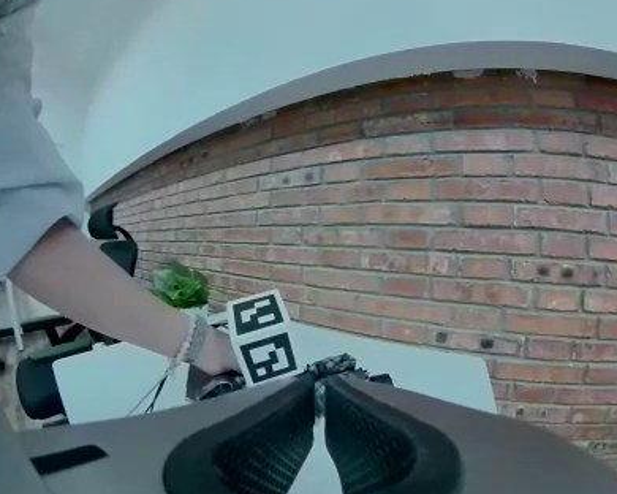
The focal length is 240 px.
what depth is the surface at x=344, y=214 at
Measure in mm.
=> The image puts the surface at x=344, y=214 at a depth of 660 mm.
Where along the depth axis is the surface at x=331, y=106, counting from the camera in mm?
=> In camera coordinates, the surface at x=331, y=106 has a depth of 680 mm.
I want the one farther from the camera, the surface at x=204, y=231 or the surface at x=347, y=201.
=> Ranking the surface at x=204, y=231 and the surface at x=347, y=201 by depth, the farther comes out as the surface at x=204, y=231.
Are the camera and the surface at x=190, y=98 less than 2000 mm apart? (yes/no)
=> yes
Depth of the surface at x=211, y=57 from the viewer in mm?
=> As far as I can tell, the surface at x=211, y=57 is 787 mm from the camera.
How long would a straight line from the surface at x=190, y=98 to the surface at x=445, y=282 be in mm?
=> The segment joining the surface at x=190, y=98 and the surface at x=445, y=282 has a length of 1127 mm.
i need the depth for the surface at x=445, y=282
Measure in mm.
=> The range from the camera to the surface at x=445, y=282 is 518 mm.
